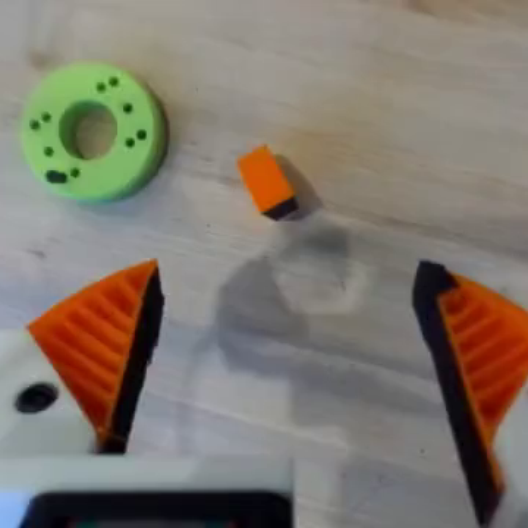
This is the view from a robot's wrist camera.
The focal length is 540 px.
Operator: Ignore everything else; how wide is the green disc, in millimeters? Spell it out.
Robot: ninety-one millimetres
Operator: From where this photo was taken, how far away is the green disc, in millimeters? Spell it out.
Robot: three hundred thirty-six millimetres
